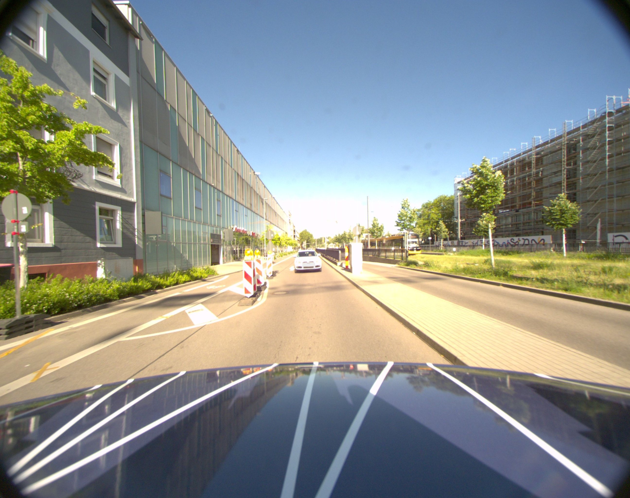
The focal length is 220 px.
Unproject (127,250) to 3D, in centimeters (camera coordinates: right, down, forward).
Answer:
(-1132, -8, 1329)

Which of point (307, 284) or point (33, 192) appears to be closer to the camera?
point (33, 192)

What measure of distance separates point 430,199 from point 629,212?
46.5 m

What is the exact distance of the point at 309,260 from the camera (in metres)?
15.4

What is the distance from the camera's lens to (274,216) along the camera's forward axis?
66548 millimetres

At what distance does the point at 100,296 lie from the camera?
6.95 m

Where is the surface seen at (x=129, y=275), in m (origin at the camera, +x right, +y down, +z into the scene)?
(-7.63, 0.98, 9.04)

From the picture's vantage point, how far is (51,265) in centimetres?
935

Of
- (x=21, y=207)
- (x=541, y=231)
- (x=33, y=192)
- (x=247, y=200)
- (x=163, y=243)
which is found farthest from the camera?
(x=541, y=231)

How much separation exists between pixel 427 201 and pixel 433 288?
77108mm

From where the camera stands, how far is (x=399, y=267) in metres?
17.4

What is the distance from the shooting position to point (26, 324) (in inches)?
183

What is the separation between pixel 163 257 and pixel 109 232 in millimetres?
4447

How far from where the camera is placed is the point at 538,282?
8.84 meters

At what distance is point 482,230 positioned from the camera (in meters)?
31.2

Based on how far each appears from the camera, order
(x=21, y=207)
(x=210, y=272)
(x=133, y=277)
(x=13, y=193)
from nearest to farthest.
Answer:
1. (x=21, y=207)
2. (x=13, y=193)
3. (x=133, y=277)
4. (x=210, y=272)

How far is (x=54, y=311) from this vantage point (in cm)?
558

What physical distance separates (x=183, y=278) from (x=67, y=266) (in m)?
4.63

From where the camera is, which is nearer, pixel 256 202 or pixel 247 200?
pixel 247 200

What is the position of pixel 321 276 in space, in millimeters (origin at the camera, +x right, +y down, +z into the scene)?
(338, 1545, 13963)

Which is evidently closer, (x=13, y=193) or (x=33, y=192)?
(x=13, y=193)

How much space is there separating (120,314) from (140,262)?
9.54 meters

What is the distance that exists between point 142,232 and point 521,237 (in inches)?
2150
